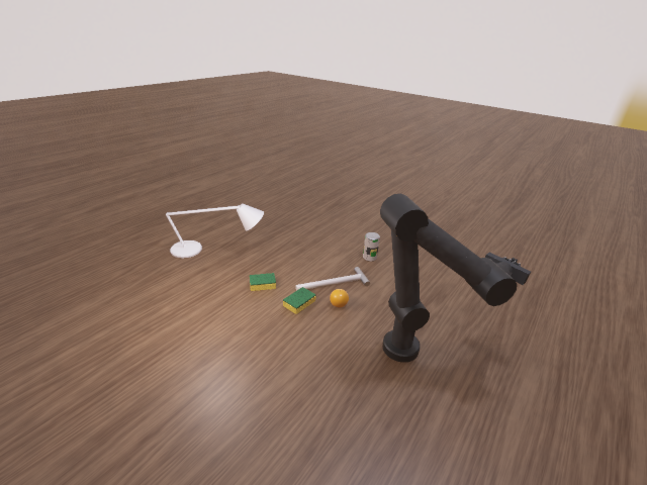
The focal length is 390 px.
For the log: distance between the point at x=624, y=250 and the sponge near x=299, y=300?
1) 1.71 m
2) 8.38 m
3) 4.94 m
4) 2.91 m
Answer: 1
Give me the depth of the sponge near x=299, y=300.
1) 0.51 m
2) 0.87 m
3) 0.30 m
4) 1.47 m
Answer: 4
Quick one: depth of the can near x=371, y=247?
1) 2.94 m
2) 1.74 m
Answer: 2
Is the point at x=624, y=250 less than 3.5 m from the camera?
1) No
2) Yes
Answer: 2
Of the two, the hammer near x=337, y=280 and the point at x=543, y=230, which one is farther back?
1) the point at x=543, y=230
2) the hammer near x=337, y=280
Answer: 1
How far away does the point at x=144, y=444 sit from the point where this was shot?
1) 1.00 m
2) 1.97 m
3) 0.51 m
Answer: 1
